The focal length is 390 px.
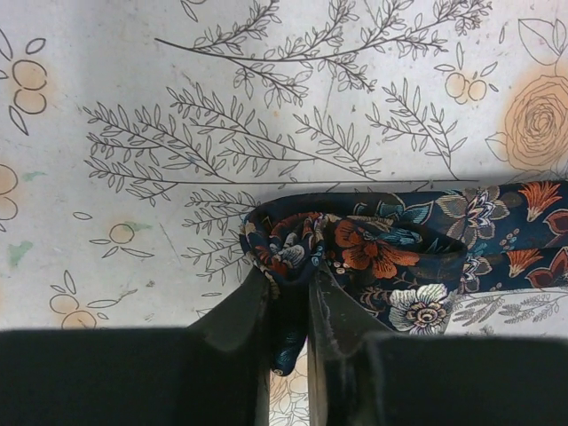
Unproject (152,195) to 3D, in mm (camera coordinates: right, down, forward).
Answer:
(-48, -6, 141)

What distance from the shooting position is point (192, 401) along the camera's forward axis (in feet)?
0.123

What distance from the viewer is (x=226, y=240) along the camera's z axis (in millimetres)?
152

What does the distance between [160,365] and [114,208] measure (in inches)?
4.71

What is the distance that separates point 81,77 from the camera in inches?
4.89

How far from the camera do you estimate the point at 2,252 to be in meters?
0.137

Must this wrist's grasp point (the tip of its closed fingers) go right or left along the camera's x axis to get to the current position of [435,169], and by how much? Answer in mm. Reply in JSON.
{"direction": "right", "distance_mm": 61}

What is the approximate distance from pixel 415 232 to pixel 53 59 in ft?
0.437

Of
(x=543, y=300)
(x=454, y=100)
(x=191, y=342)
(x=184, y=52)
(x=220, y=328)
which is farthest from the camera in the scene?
(x=543, y=300)

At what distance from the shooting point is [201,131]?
0.137 meters

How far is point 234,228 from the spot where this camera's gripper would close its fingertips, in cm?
2.6

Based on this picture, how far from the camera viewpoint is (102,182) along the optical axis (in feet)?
0.446

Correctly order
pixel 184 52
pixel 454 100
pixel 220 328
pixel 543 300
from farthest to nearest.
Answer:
1. pixel 543 300
2. pixel 454 100
3. pixel 184 52
4. pixel 220 328

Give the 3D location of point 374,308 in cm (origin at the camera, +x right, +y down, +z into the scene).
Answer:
(3.3, 3.4, 13.6)

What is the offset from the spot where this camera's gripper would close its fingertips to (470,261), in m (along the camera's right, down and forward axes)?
(0.079, 0.001, 0.016)

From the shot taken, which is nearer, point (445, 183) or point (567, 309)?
point (445, 183)

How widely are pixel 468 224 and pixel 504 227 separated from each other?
0.062 ft

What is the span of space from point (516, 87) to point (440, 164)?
4.4 cm

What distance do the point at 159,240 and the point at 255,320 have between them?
0.077 metres

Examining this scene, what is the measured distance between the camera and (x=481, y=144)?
0.525 ft

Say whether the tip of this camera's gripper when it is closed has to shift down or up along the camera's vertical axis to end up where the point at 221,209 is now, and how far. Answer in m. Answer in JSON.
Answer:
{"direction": "up", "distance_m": 0.022}

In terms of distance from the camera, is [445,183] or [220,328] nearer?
[220,328]

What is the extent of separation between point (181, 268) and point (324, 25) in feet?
0.342

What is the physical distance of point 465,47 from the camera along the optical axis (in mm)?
145

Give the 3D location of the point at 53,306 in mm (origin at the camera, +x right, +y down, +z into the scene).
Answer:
(-88, 36, 147)

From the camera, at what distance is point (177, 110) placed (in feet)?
0.436

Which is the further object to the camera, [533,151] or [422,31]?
[533,151]
